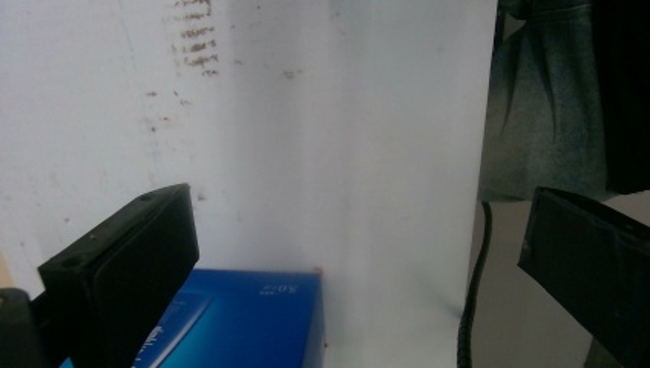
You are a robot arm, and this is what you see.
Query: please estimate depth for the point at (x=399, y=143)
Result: Looks like 28.9 centimetres.
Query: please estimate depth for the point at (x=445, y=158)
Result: Looks like 28.9 centimetres.
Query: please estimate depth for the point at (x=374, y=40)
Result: Looks like 26.5 centimetres.
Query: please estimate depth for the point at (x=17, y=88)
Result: Looks like 30.7 centimetres.
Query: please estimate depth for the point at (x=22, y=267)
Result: Looks like 37.5 centimetres.
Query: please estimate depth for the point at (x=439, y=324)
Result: Looks like 34.2 centimetres.
